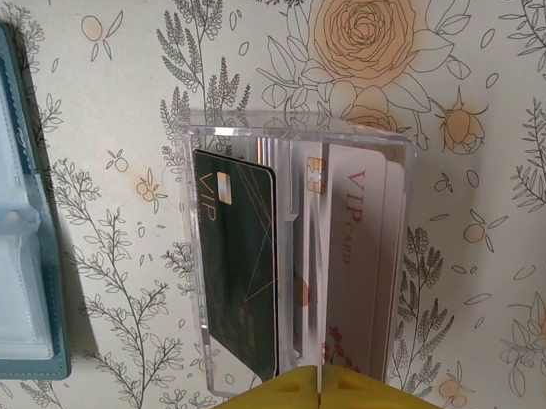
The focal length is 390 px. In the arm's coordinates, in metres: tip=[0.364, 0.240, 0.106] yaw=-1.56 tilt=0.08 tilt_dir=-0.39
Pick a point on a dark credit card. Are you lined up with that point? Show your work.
Dark credit card: pixel (236, 268)
Where the gripper would land: (312, 299)
Gap right in the picture ≈ -0.028 m
Gap up in the picture ≈ 0.003 m
Picture right, in the arm's axes = (cos(yaw), sin(yaw)) = (cos(-1.56), sin(-1.56)) = (0.011, -1.000)
Picture up, in the arm's axes = (-sin(yaw), cos(yaw)) = (1.000, 0.011)
Move = gap right × picture right + gap up × picture up = -0.028 × (0.011, -1.000) + 0.003 × (1.000, 0.011) = (0.003, 0.028) m
Goal = tip + move = (0.364, 0.240) + (0.003, 0.028) = (0.367, 0.268) m
Distance to move = √(0.003² + 0.028²) = 0.028 m
Lined up (within 0.02 m)? 0.028 ≥ 0.02, so no
